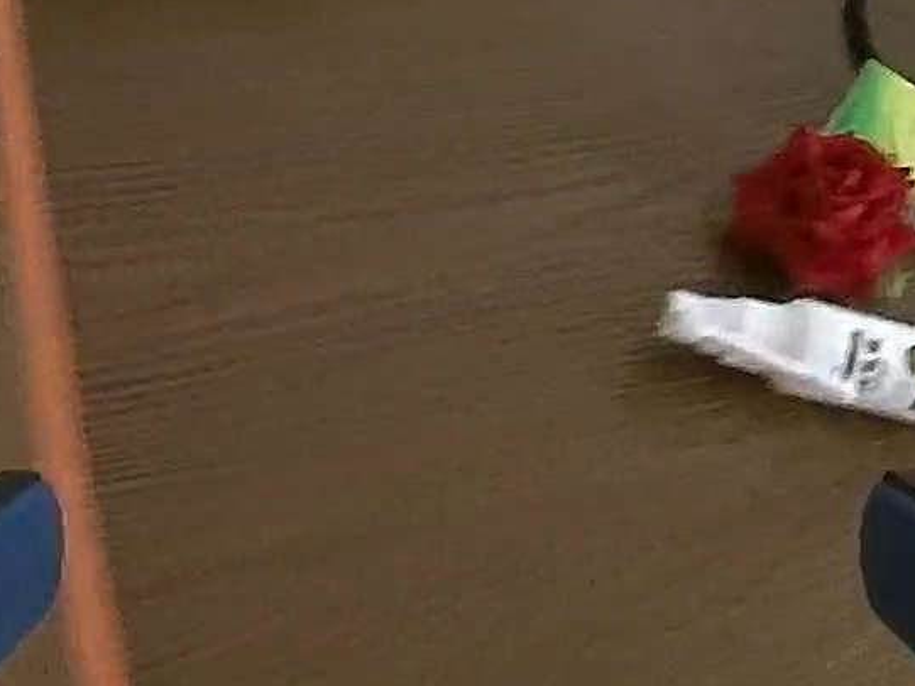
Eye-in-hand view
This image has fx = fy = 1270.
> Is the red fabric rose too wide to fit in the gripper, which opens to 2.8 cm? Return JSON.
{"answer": true}
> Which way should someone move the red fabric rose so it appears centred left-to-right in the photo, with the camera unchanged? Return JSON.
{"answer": "left"}
